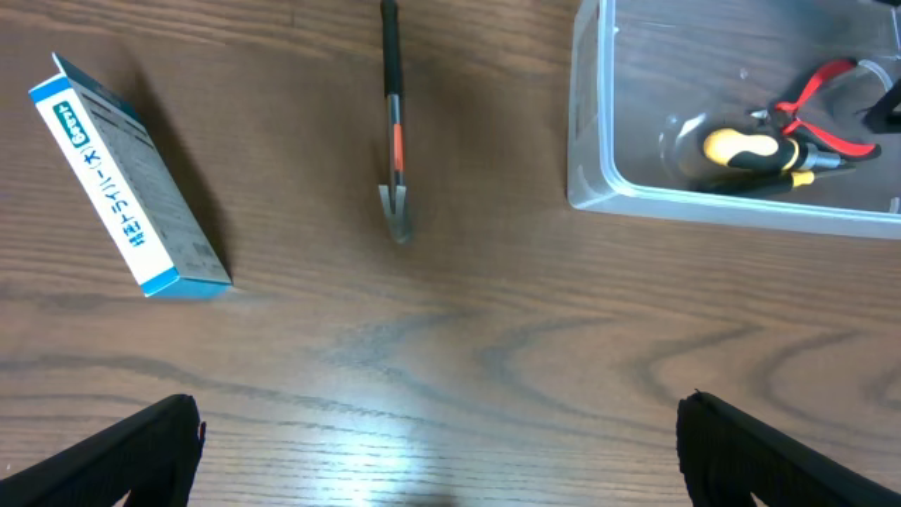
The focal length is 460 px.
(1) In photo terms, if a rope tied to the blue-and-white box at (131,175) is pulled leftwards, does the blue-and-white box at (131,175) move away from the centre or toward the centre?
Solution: away from the centre
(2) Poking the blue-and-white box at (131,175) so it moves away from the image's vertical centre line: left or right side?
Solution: right
